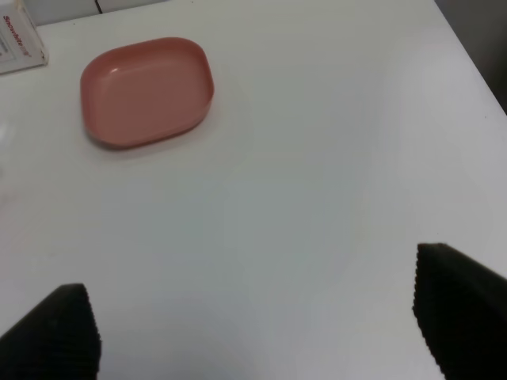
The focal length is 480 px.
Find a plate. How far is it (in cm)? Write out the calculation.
Position in the image: (146, 90)
Opposite edges: (82, 108), (211, 76)
Apparent size = sqrt((211 - 82)^2 + (108 - 76)^2) = 133 px
True size: about 12.5 cm
Distance from the camera = focal length * true size / apparent size = 480 * 12.5 / 133 = 45.1 cm
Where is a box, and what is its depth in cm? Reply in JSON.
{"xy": [19, 36], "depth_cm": 47.8}
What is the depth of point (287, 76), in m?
0.47
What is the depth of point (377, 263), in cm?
33.8
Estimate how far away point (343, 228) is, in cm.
35.8
